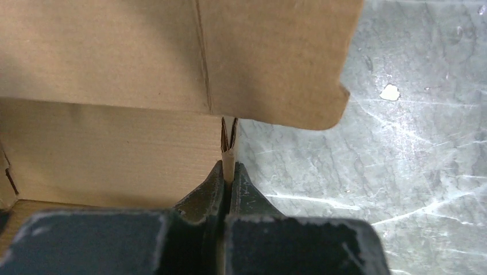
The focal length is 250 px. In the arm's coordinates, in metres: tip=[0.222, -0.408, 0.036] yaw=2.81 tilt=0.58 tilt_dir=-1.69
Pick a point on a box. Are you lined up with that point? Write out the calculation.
Box: pixel (127, 71)
Spot straight below the gripper: (238, 154)
Offset right in the image ≈ -0.029 m
Offset up in the image ≈ 0.059 m
Image right, in the arm's axes = (cos(yaw), sin(yaw)) = (cos(2.81), sin(2.81)) = (-0.946, 0.326)
Image up, in the arm's axes = (-sin(yaw), cos(yaw)) = (-0.326, -0.946)
Move = offset right · image right + offset up · image up = -0.029 · (-0.946, 0.326) + 0.059 · (-0.326, -0.946) = (0.008, -0.065) m
Target = tip + move = (0.222, -0.408) + (0.008, -0.065) = (0.230, -0.473) m
Distance to move = √(0.008² + (-0.065)²) = 0.065 m
Lined up (within 0.02 m)? 0.065 ≥ 0.02, so no
